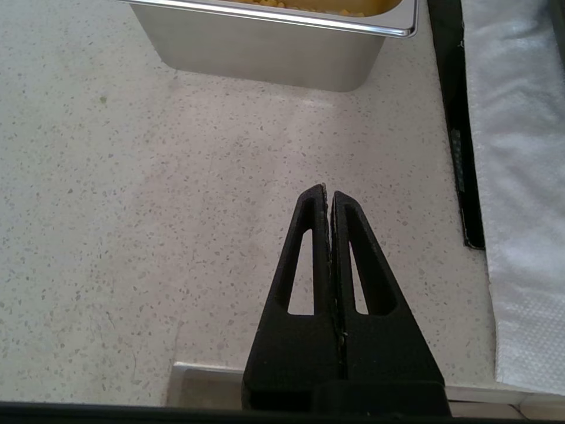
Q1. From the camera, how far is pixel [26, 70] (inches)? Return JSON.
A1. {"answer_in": 16.2}

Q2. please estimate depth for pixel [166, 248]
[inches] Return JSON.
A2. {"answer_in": 12.3}

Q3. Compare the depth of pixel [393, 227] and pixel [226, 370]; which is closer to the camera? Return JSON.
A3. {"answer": "pixel [226, 370]"}

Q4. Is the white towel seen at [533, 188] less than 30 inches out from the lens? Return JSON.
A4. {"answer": true}

